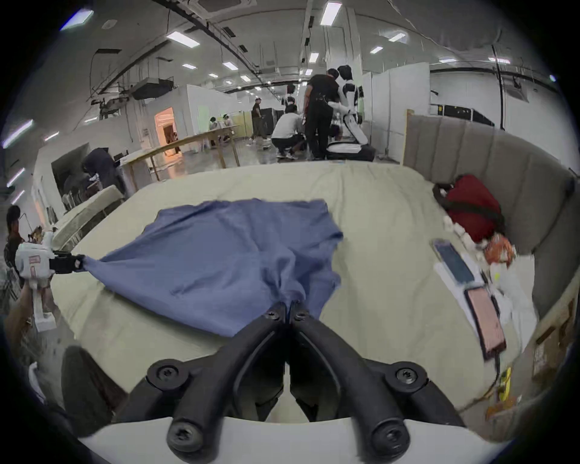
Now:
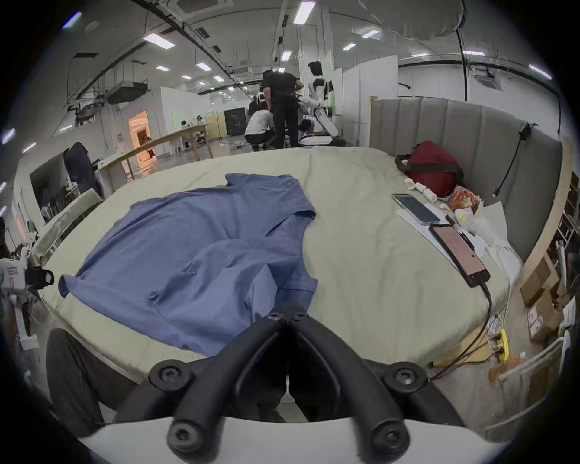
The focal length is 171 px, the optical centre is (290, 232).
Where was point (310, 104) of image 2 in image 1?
[340, 110]
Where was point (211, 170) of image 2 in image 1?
[239, 181]
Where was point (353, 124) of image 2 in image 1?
[382, 131]
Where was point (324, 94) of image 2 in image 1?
[354, 100]
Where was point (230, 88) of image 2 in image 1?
[257, 88]
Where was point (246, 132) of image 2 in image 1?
[274, 135]
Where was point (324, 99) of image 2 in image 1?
[354, 106]
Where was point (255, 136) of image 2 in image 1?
[282, 140]
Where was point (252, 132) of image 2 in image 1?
[279, 136]
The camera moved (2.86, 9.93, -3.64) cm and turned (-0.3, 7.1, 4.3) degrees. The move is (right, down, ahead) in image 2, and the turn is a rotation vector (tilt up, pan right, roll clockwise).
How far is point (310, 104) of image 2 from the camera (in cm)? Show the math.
Match in image 1: (340, 110)
Lens distortion: too large to triangulate
Estimated depth ≈ 188.5 cm
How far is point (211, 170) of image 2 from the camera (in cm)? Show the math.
Match in image 1: (239, 181)
Lens distortion: too large to triangulate
Estimated depth ≈ 73.8 cm
